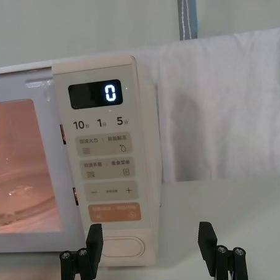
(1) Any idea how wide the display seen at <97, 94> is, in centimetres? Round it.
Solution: I'd say 2 centimetres.
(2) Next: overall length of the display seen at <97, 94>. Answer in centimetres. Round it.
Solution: Looks like 5 centimetres.
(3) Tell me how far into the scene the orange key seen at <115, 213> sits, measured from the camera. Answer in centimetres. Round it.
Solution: It's about 27 centimetres away.
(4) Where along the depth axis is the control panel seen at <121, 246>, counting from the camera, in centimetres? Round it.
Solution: About 28 centimetres from the camera.
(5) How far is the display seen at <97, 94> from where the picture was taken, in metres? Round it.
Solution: Approximately 0.23 metres.
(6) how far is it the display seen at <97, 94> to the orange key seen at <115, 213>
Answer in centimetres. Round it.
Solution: I'd say 13 centimetres.
